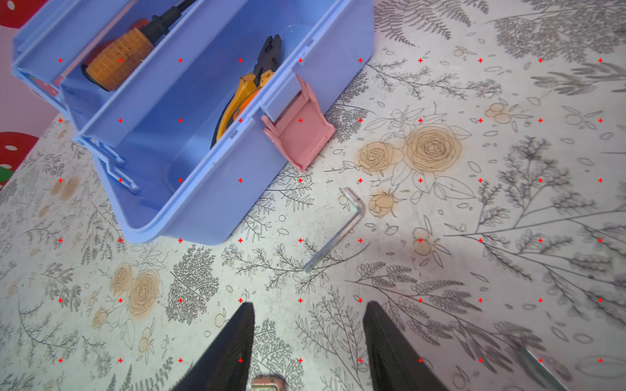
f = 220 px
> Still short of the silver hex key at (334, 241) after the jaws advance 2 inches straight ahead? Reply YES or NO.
YES.
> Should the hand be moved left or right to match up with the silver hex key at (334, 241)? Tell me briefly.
Looks like right.
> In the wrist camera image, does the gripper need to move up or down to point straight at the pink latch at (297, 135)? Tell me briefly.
Go up.
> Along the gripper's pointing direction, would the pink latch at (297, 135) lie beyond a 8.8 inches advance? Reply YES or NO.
NO.
